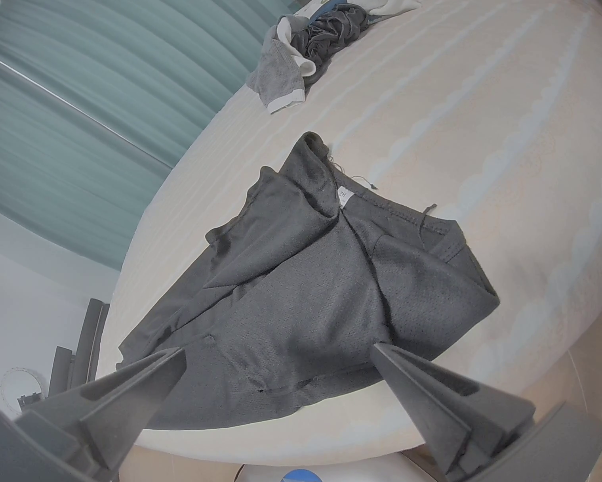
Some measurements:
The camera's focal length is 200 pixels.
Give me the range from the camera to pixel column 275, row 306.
Approx. 0.15 metres
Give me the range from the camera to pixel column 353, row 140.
Approx. 0.21 metres
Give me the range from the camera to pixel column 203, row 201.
Approx. 0.41 metres
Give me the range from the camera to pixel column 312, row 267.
Approx. 0.15 metres
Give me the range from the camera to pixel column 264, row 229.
Approx. 0.21 metres
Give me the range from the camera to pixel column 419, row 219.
Approx. 0.13 metres
